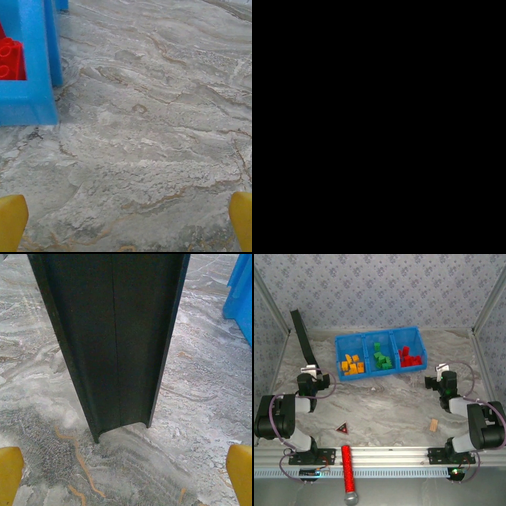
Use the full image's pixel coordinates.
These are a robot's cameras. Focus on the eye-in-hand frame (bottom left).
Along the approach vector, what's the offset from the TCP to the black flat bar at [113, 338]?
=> 1.1 centimetres
